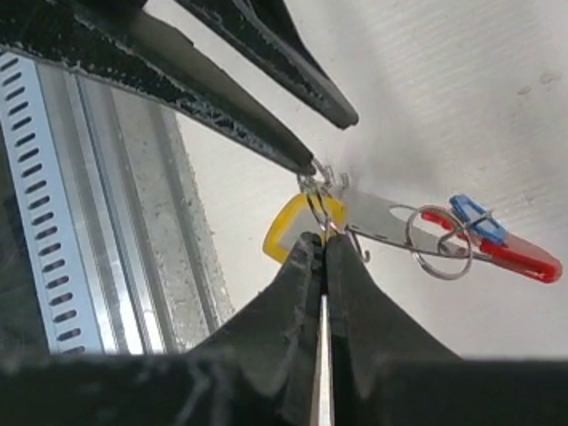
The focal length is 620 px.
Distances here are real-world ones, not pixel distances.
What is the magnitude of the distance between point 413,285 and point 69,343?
217 mm

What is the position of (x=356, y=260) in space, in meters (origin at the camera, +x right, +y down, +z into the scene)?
(0.014, 0.009, 0.123)

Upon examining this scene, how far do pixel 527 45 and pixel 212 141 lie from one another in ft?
0.599

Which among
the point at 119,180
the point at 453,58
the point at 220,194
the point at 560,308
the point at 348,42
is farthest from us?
the point at 119,180

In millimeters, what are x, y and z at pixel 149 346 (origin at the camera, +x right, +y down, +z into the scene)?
(-78, 78, 379)

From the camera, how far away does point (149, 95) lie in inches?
5.85

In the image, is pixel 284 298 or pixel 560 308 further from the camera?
pixel 560 308

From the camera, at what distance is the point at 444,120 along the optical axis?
1.041ft

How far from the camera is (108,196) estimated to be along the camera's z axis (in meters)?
0.397

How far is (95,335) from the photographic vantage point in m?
0.392

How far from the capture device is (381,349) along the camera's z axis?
8.1cm

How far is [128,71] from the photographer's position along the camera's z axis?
0.145 metres

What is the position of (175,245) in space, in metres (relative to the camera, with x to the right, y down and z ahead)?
(-0.064, 0.019, 0.377)

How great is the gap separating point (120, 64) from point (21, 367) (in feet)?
0.389

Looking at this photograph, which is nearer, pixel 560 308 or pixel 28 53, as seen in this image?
pixel 28 53

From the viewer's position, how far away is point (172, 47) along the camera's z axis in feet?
0.520

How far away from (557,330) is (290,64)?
213mm

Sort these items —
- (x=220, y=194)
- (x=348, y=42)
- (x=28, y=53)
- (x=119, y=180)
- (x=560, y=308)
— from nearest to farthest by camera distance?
(x=28, y=53)
(x=560, y=308)
(x=348, y=42)
(x=220, y=194)
(x=119, y=180)

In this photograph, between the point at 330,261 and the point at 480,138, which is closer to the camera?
the point at 330,261

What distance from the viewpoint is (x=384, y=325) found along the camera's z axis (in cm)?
9.0

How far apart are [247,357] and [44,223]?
0.366m

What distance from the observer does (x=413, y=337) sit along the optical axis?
0.086 metres

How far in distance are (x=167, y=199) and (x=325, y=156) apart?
10.4cm
